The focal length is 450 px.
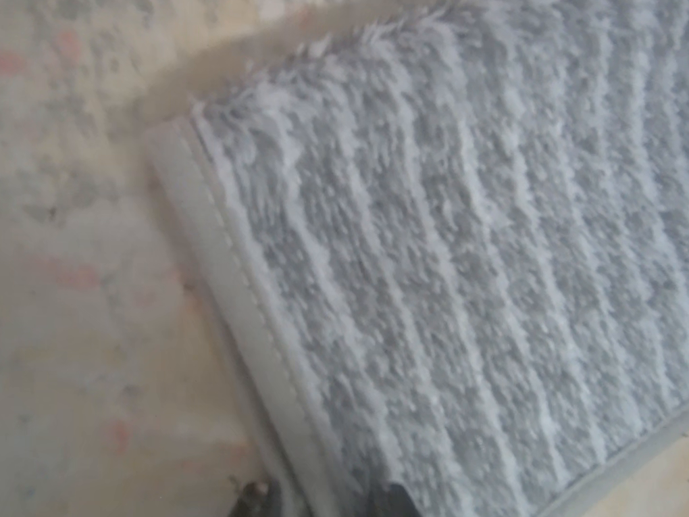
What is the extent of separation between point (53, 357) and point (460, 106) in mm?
88

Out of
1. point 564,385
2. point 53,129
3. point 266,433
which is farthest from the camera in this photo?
point 564,385

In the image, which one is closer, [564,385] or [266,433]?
[266,433]

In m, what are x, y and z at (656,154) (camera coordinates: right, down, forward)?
(0.076, -0.024, 0.118)

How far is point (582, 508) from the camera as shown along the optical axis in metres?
0.12

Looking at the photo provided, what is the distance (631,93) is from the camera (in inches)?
4.44

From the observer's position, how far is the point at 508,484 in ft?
0.36

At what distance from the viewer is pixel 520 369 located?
0.11 m

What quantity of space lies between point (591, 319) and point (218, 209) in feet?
0.30

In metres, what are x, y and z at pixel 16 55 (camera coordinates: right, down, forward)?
(-0.055, -0.031, 0.068)

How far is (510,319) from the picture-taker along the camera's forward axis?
104mm

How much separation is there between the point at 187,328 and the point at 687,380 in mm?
132

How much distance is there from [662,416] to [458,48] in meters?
0.11

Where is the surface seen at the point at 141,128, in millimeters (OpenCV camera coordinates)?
(-37, -22, 77)

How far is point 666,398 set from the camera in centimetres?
13.1

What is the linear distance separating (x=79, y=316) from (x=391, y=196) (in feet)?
0.20

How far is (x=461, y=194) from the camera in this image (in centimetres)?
9.6

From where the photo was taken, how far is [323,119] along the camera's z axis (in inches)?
3.18

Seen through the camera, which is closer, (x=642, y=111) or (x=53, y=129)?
(x=53, y=129)

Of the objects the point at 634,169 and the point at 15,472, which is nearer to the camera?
the point at 15,472

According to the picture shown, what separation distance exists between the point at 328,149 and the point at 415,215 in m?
0.02

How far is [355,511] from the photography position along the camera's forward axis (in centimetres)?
9.3

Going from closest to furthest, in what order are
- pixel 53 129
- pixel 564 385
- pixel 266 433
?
pixel 53 129
pixel 266 433
pixel 564 385
